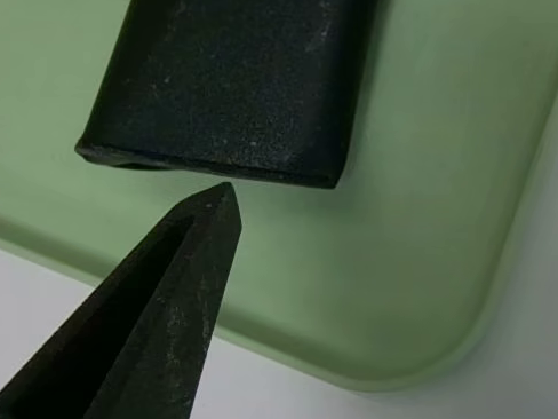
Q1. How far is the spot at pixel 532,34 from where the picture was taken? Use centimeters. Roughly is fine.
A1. 21 cm

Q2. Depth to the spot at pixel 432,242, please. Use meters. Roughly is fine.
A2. 0.21 m

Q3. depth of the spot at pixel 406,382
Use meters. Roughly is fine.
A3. 0.20 m

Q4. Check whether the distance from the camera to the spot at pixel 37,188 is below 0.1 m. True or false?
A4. false

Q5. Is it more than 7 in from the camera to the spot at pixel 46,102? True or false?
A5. true

